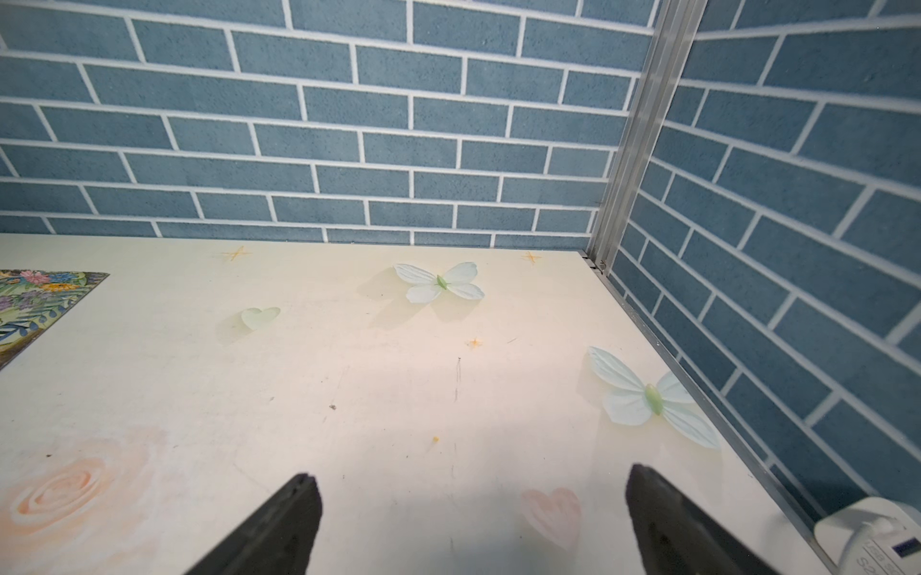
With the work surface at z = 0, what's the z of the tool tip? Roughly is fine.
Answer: 5 inches
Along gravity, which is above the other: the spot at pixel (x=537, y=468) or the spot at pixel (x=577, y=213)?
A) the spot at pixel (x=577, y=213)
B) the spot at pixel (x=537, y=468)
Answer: A) the spot at pixel (x=577, y=213)
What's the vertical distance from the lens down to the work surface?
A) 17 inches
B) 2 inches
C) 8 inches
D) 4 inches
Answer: C) 8 inches
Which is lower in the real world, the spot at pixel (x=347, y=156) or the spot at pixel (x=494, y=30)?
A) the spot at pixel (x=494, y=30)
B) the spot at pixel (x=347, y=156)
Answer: B) the spot at pixel (x=347, y=156)
